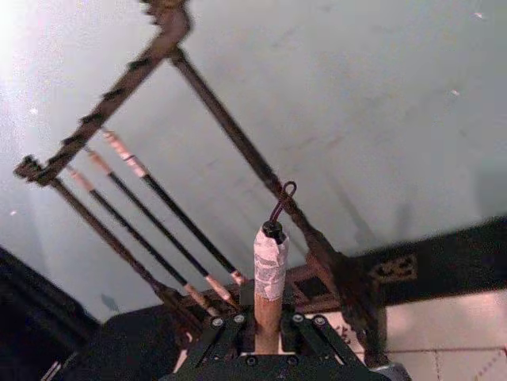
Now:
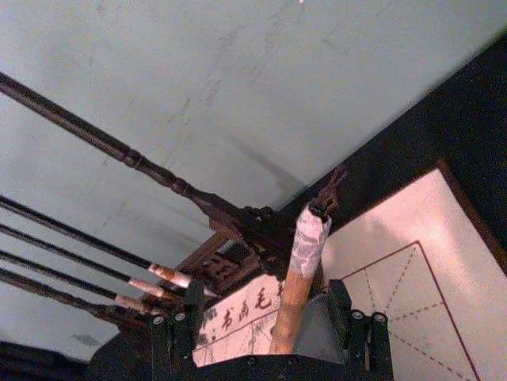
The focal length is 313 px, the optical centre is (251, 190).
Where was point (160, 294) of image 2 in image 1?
[226, 297]
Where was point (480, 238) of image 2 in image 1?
out of view
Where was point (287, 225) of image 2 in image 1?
[364, 280]
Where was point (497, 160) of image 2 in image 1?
out of view
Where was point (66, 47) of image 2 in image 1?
[231, 64]
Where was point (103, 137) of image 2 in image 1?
[257, 157]
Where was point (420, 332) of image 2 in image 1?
out of view
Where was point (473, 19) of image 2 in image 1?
out of view
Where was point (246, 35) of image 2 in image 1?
[391, 103]
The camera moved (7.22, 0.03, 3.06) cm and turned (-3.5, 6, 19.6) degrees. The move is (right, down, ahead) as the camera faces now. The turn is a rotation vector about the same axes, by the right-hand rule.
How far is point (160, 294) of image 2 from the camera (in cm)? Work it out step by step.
In image 1: (226, 297)
Lens distortion: small
Without the rotation = (226, 297) rotated by (3.5, -6, -19.6) degrees = (228, 285)
Parallax in x = 228 − 160 = 68 px
Pixels from centre = 228 − 251 = -23 px
Depth = (focal length × move right − pixels from centre × move ahead) / parallax = (313 × 7.22 − (-23) × 3.06) / 68 = (2259.86 − (-70.38)) / 68 = 2330.24 / 68 = 34.3 cm
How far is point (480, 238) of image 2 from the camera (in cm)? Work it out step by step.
In image 1: out of view, so can't triangulate
Depth ≈ 20.3 cm
